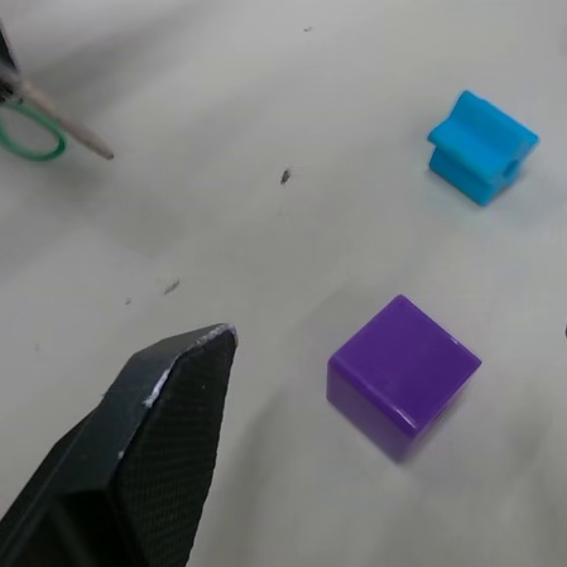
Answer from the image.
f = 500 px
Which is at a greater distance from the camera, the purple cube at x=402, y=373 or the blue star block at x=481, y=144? The blue star block
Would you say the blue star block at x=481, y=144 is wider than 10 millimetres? Yes
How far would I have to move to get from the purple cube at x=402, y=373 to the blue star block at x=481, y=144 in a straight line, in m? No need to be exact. About 0.10 metres
